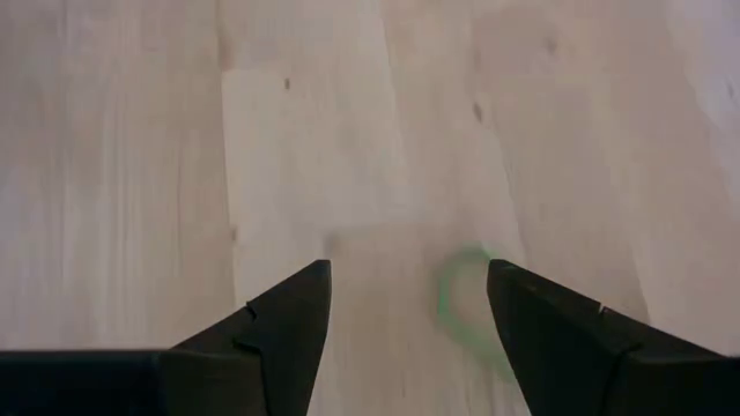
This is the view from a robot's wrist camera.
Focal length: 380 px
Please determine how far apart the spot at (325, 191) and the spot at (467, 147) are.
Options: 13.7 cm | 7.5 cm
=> 7.5 cm
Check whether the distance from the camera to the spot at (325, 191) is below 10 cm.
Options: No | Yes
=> No
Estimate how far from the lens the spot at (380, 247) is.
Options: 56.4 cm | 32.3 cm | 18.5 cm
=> 18.5 cm
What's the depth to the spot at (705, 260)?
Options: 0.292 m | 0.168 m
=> 0.168 m
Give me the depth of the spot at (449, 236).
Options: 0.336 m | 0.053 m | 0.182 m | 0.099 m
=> 0.182 m
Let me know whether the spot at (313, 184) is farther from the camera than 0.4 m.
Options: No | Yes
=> No
